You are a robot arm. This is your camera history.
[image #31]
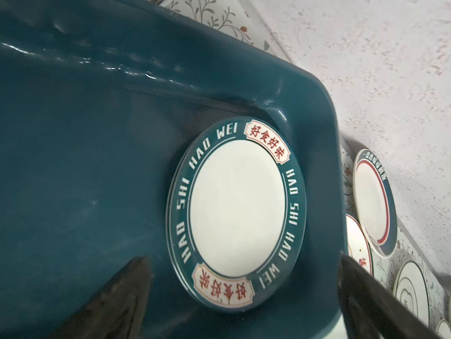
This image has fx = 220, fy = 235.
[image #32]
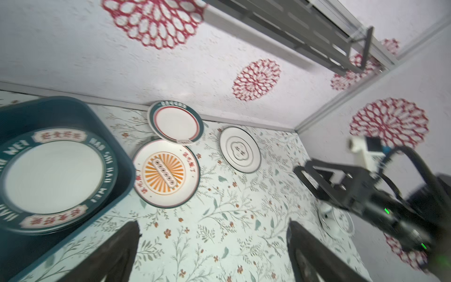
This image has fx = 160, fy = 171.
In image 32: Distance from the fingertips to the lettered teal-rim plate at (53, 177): 34 cm.
